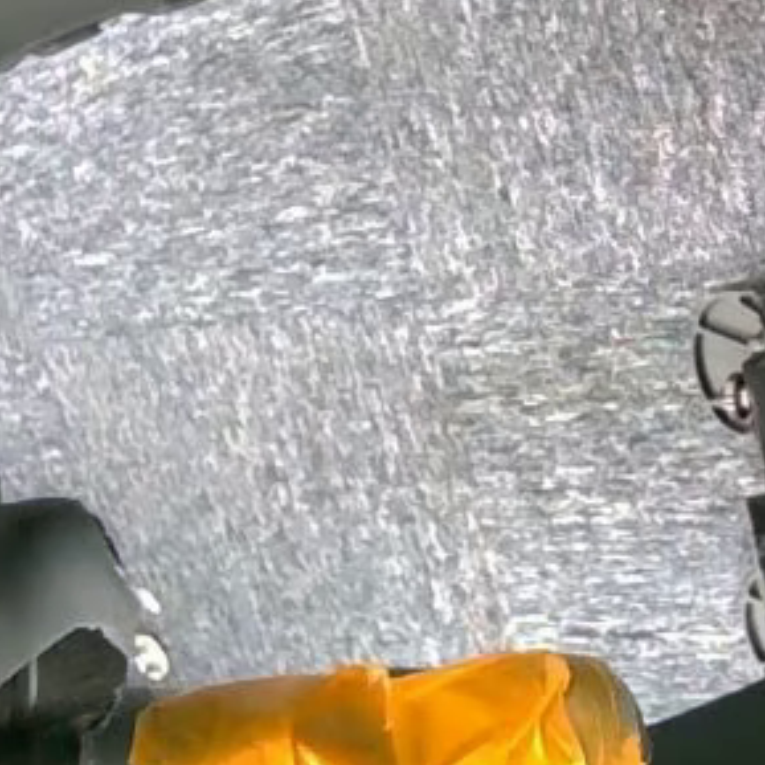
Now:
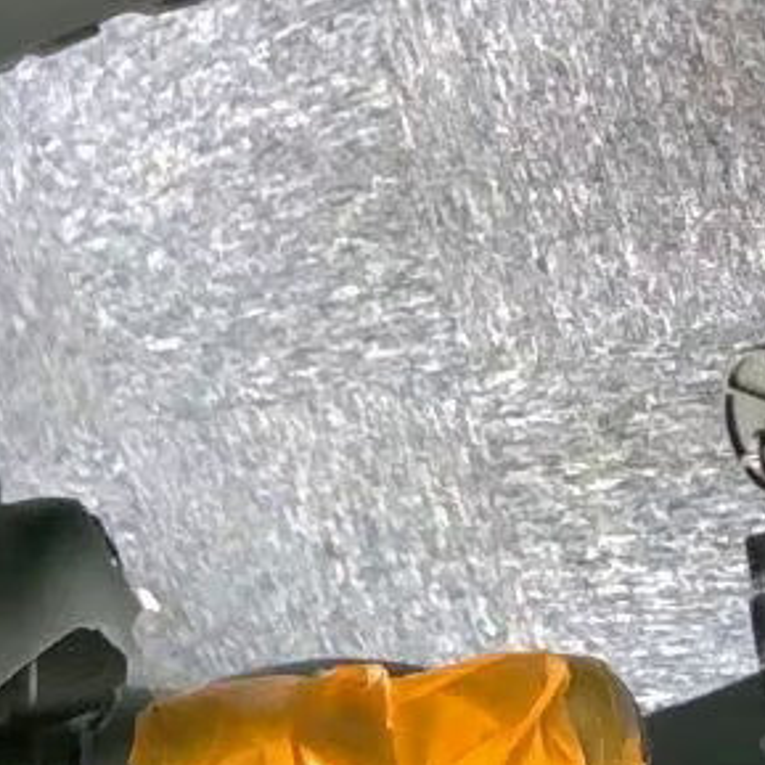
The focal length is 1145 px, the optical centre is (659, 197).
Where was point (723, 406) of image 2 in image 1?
[692, 344]
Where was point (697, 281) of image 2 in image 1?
[668, 218]
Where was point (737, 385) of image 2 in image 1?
[707, 324]
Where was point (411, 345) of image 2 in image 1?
[362, 270]
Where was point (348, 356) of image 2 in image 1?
[294, 278]
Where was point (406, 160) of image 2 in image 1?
[360, 79]
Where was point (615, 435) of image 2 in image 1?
[576, 368]
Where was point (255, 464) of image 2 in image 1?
[192, 384]
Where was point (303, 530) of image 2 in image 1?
[243, 452]
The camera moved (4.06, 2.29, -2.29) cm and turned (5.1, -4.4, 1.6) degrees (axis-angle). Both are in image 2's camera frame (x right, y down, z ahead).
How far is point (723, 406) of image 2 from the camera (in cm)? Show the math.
Same point in image 1: (692, 344)
Lens distortion: small
Without the rotation = (692, 344) rotated by (-5.1, 4.4, -1.6) degrees = (787, 448)
Parallax in x = 787 - 723 = 64 px
Pixels from centre = 787 - 659 = 128 px
Depth = (focal length * move right - pixels from centre * move ahead) / parallax = (1145 * 4.06 - 128 * (-2.29)) / 64 = (4648.7 - (-293.12)) / 64 = 4941.82 / 64 = 77.2 cm
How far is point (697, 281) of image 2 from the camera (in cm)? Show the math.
Same point in image 1: (668, 218)
Lens distortion: small
Without the rotation = (668, 218) rotated by (-5.1, 4.4, -1.6) degrees = (759, 319)
Parallax in x = 759 - 697 = 62 px
Pixels from centre = 759 - 659 = 100 px
Depth = (focal length * move right - pixels from centre * move ahead) / parallax = (1145 * 4.06 - 100 * (-2.29)) / 62 = (4648.7 - (-229)) / 62 = 4877.7 / 62 = 78.7 cm
